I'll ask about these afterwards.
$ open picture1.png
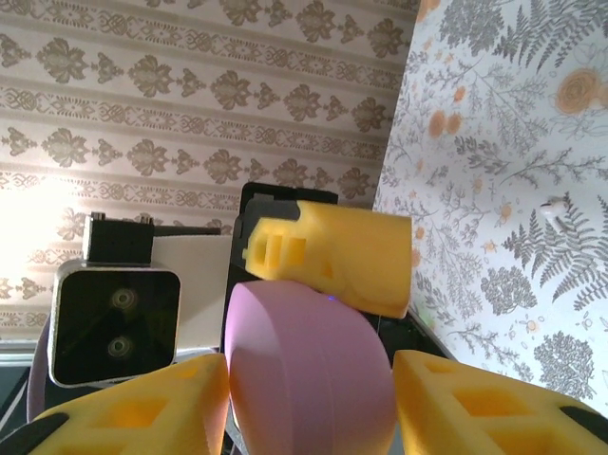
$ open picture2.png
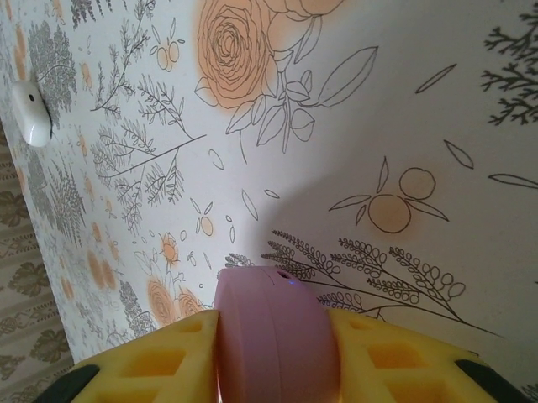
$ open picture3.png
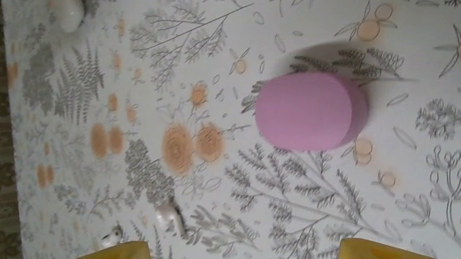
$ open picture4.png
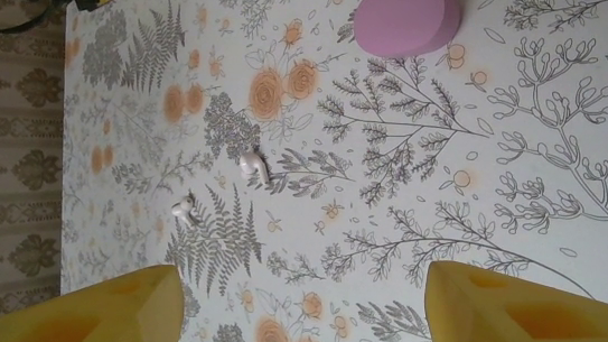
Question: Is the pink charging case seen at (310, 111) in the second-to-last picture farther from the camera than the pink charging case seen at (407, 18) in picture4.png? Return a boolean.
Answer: False

